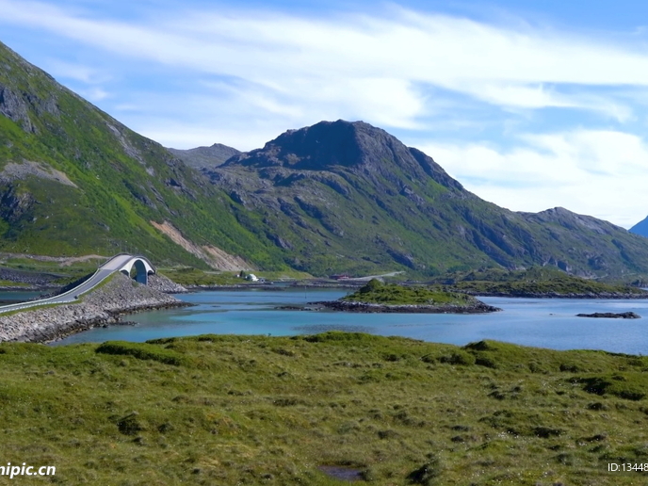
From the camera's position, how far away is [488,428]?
3630cm

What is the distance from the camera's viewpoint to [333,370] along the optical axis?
179 ft

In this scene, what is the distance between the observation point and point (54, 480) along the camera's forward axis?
2536 centimetres

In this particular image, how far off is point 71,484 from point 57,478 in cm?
90

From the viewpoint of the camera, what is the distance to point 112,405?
3692cm

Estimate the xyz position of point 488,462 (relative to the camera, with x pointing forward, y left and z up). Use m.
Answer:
(28.49, -6.51, -8.71)

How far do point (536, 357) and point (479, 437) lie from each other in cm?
2898

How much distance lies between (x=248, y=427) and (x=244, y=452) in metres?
4.44

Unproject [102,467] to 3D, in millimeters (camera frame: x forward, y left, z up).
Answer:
(27507, 8370, -8495)

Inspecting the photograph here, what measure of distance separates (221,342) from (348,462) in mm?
38762

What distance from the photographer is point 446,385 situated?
5008 centimetres

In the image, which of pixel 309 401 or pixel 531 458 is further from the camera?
pixel 309 401

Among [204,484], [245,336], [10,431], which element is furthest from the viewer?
[245,336]

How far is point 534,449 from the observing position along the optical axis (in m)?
31.4

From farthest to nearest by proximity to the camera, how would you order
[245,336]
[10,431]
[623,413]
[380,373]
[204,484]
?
1. [245,336]
2. [380,373]
3. [623,413]
4. [10,431]
5. [204,484]

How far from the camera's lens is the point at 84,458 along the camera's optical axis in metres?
28.7

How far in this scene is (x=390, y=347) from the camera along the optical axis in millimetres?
67380

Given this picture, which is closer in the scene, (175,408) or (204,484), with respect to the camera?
(204,484)

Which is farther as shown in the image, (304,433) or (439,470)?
(304,433)

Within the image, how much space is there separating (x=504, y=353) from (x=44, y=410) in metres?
38.6

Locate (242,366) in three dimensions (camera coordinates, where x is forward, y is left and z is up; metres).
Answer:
(52.44, 5.88, -8.98)

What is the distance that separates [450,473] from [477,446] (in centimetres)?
544

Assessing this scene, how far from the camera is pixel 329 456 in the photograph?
30.9 metres
